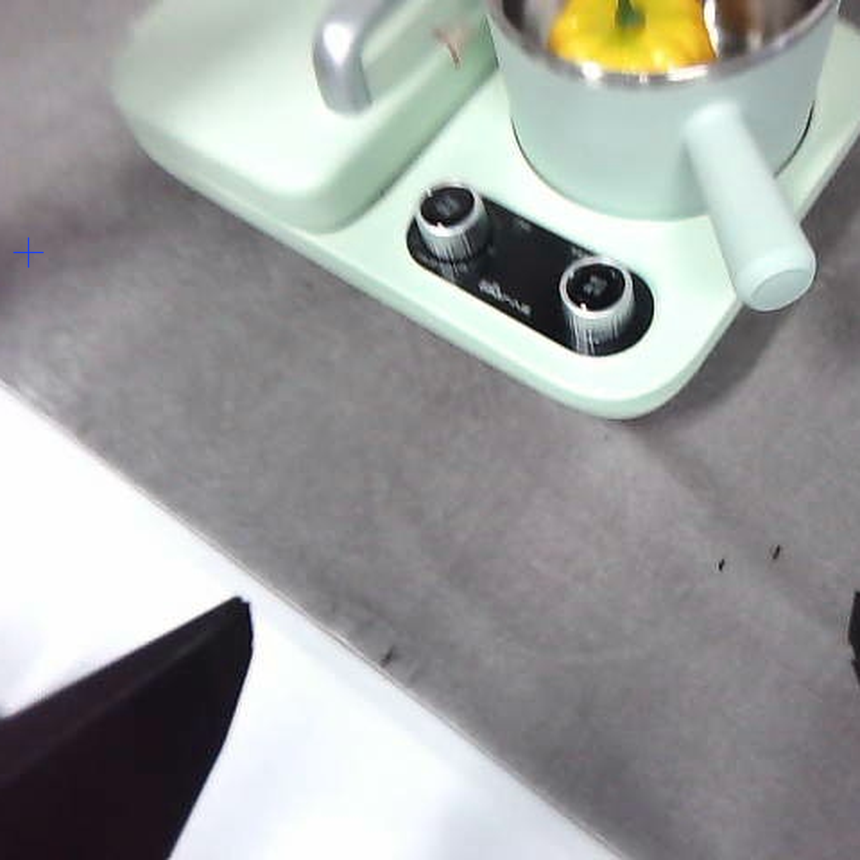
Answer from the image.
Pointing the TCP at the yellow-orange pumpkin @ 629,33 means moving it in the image up.
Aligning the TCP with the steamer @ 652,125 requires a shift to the right.
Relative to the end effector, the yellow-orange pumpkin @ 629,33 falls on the right.
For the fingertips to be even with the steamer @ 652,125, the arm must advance 10 inches.
